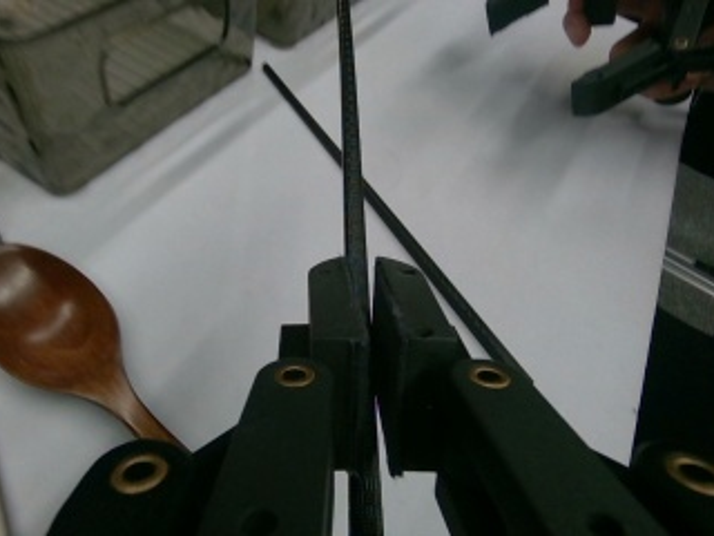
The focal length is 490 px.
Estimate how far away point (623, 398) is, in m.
0.216
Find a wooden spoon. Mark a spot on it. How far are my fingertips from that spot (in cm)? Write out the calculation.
Where the fingertips would meet: pixel (360, 300), depth ≈ 11.4 cm
Wooden spoon: pixel (41, 316), depth ≈ 17.5 cm
Forward = object depth − fingertip depth = 17.5 − 11.4 = 6.1 cm
Right of the fingertips ≈ -11.1 cm
Down from the fingertips ≈ 1.0 cm
Straight-line distance = √(forward² + right² + down²) = √(6.1² + (-11.1)² + 1.0²) = 12.7 cm
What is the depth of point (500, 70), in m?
0.361
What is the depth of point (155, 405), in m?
0.179
